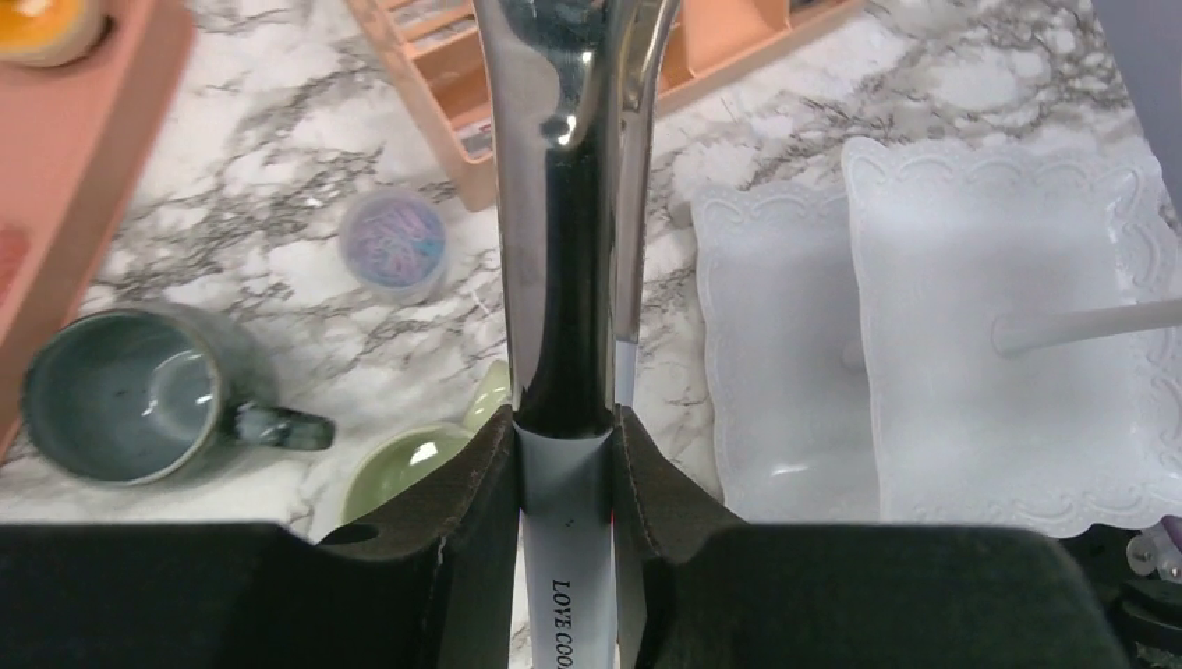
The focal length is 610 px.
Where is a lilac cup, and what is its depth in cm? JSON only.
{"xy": [393, 244], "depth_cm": 32.8}
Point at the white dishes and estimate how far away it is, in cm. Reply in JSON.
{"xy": [1004, 209], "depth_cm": 31.4}
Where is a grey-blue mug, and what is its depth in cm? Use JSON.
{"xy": [119, 397], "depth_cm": 32.2}
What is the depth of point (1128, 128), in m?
0.507
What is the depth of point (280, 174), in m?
0.369
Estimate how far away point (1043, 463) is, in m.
0.299
